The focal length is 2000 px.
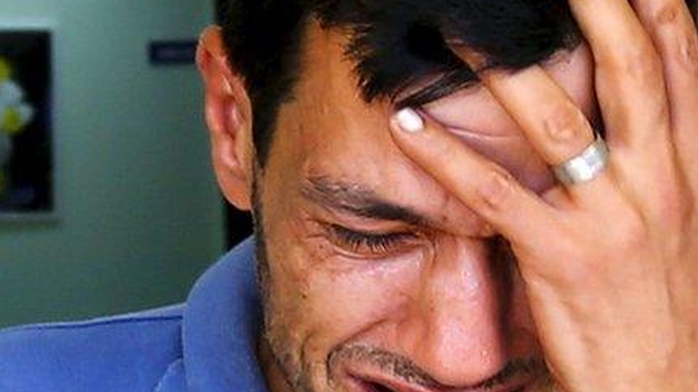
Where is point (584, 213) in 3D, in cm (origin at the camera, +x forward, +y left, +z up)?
(111, -13, -1)

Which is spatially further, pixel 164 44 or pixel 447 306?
pixel 164 44

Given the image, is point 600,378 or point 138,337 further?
point 138,337

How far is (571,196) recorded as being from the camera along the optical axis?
1.11 m

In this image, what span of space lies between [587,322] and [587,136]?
0.10 meters

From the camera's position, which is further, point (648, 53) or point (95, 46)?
point (95, 46)

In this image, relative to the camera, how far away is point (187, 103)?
10.4 metres

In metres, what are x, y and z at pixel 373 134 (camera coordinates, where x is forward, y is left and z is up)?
(1.21, -0.01, 0.04)

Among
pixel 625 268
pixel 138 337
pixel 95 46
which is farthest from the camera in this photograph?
pixel 95 46

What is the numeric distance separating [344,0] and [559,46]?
0.47 ft

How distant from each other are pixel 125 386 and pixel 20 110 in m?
8.87

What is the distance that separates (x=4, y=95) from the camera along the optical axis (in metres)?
10.1

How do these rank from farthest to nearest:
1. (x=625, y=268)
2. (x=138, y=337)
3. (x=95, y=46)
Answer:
1. (x=95, y=46)
2. (x=138, y=337)
3. (x=625, y=268)

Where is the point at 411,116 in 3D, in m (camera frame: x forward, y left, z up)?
(1.15, -0.04, 0.05)

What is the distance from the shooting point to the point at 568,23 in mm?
1158

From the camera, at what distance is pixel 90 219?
1034 centimetres

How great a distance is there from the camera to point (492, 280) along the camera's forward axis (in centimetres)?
119

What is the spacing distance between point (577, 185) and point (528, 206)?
0.03 meters

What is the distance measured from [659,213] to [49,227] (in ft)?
30.6

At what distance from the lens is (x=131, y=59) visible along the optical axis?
33.8 ft

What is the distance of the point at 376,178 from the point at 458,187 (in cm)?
9

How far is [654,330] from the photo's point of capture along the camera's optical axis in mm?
1120

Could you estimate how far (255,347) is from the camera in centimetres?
146
